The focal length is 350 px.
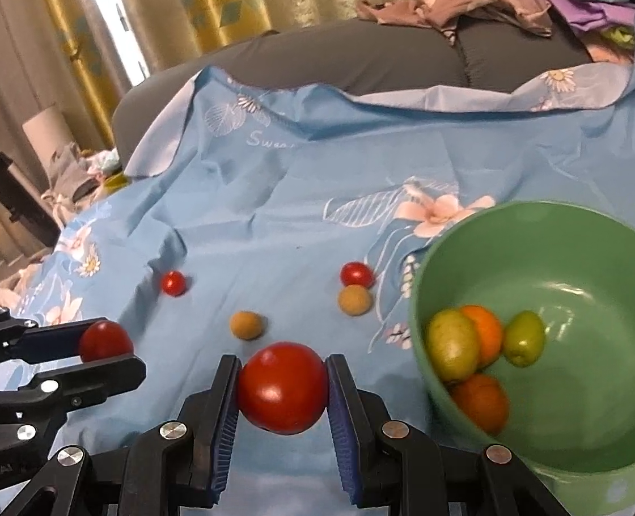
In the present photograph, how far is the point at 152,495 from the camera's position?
0.051 m

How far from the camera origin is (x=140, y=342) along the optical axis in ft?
1.018

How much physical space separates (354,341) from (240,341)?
0.100 m

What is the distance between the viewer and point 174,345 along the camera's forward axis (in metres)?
0.303

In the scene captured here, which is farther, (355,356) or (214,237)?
(214,237)

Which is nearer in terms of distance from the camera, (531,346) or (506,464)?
(506,464)

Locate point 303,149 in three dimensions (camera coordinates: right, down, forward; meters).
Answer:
(-0.021, -0.185, 0.574)

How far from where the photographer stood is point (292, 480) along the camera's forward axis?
0.551 feet

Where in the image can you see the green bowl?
(625, 249)

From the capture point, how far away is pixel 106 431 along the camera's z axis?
20.1 centimetres

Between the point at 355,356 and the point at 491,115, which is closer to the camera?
the point at 355,356

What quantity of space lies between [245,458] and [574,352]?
0.248 m

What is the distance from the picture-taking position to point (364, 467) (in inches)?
2.69

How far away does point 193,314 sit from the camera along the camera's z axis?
331 millimetres

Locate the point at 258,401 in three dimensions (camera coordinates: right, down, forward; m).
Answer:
(-0.017, 0.043, 0.098)

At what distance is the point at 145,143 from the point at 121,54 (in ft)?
1.826

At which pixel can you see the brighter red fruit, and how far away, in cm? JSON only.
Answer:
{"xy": [283, 389], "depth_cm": 9.9}

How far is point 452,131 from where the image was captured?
509mm

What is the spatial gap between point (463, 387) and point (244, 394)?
0.450ft
